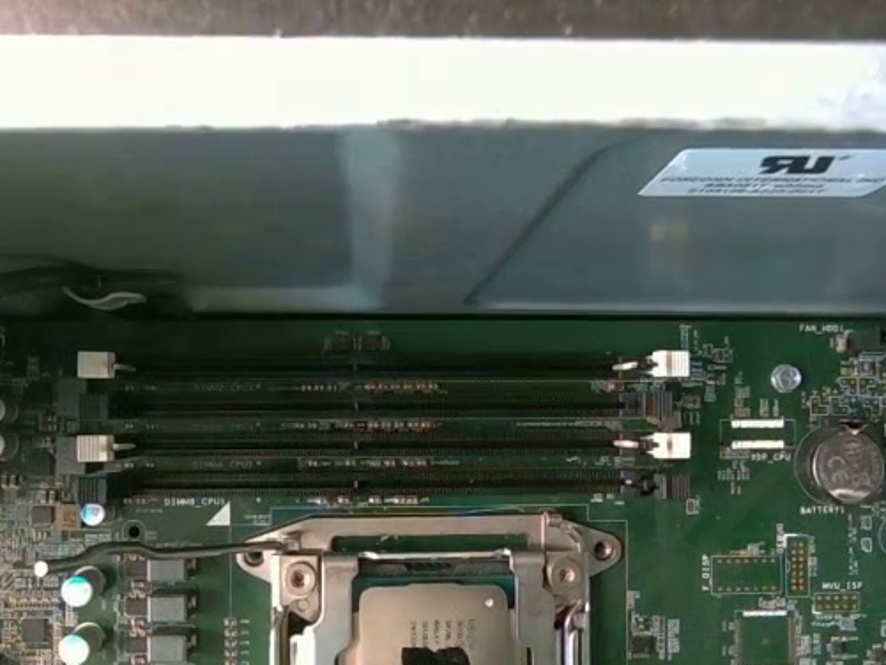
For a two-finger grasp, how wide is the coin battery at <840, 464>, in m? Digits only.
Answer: 0.023
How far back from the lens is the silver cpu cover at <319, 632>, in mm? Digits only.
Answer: 179
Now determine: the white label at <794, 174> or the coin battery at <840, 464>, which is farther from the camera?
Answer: coin battery
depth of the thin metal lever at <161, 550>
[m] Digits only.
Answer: 0.181
